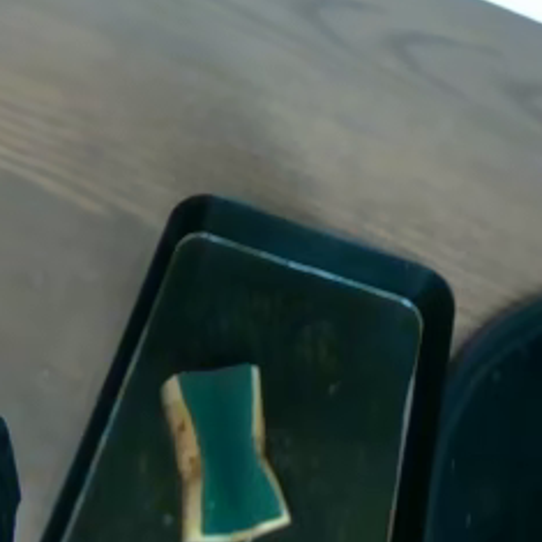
(1) Can I get the width of the sponge seen at [236, 510] in centimeters? Leave out the unit.
Solution: 4.6
(2) The sponge seen at [236, 510] length in centimeters? Leave out the unit.
Solution: 8.8
